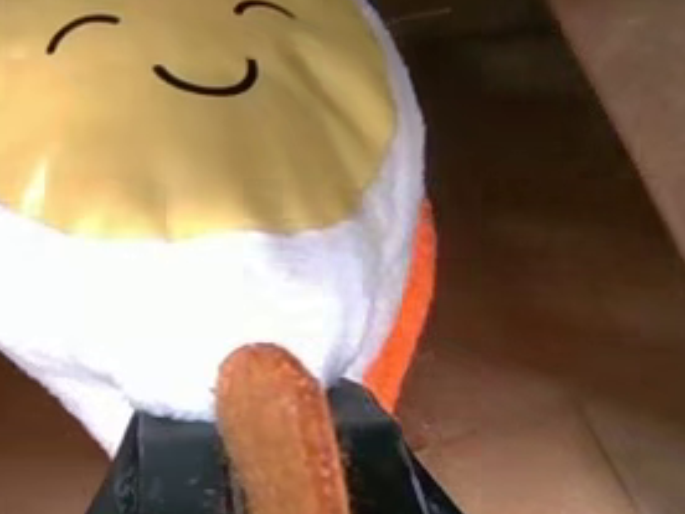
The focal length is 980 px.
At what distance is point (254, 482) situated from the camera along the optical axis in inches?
2.84

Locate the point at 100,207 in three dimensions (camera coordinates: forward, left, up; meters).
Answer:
(0.088, 0.022, 0.005)

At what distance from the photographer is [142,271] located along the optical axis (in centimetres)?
8.6

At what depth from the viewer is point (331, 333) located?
90mm

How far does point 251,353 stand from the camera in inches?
3.15

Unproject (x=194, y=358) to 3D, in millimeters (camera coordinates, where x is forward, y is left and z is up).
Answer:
(84, 13, -9)

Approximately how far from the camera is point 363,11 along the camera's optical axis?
0.12m

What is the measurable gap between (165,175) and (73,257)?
11 mm

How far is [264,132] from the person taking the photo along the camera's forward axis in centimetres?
9.7

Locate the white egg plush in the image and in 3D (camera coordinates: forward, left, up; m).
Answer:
(152, 125), at (0.094, 0.018, 0.013)

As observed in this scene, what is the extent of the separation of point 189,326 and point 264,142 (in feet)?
0.07

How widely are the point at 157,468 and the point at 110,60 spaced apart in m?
0.04

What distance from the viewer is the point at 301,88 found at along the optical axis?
0.10 meters

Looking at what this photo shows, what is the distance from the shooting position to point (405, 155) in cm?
11.2

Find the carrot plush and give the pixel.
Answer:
(415,311)

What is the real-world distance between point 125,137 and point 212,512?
0.04 m
